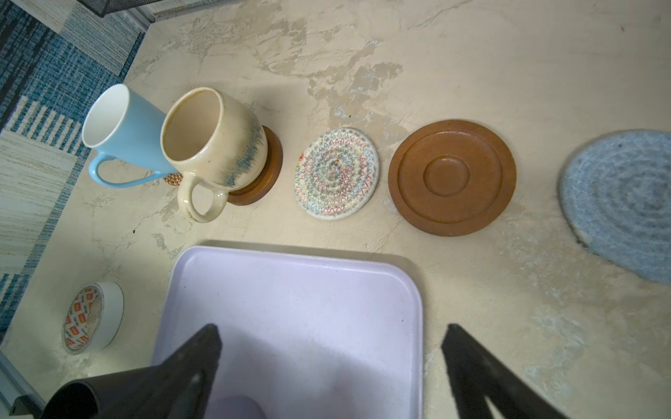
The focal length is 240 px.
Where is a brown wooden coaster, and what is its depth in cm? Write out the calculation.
Location: (453, 172)
Opposite edges: (452, 119), (452, 235)
Apparent size = 235 − 119 = 116 px
Physical size ≈ 11.0 cm
Depth = focal length × physical size / apparent size = 240 × 11.0 / 116 = 22.8 cm
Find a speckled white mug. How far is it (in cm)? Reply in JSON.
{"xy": [213, 136], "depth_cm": 22.9}
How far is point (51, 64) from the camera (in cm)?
49.7
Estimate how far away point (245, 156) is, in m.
0.256
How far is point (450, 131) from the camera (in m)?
0.238
